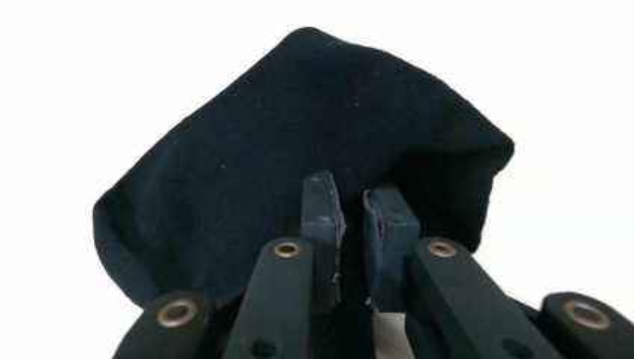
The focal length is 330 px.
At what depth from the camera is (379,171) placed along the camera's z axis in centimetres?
9.0

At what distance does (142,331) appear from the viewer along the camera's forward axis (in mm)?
53

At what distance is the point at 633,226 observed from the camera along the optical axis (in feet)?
0.356

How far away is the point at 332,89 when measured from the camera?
0.365 ft
